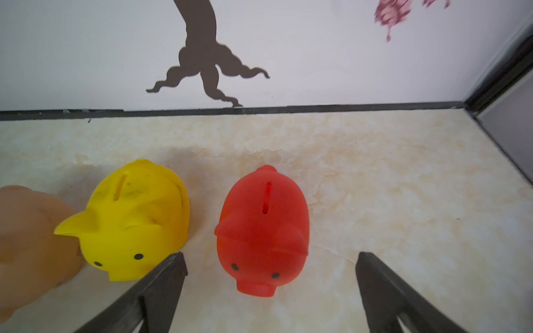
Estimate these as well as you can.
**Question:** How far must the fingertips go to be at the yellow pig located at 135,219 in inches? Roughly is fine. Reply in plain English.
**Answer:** Around 5 inches, I'd say.

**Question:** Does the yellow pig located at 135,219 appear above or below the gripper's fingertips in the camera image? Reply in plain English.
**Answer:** The yellow pig located at 135,219 appears above the gripper's fingertips in the camera image.

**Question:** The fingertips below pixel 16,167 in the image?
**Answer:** Yes.

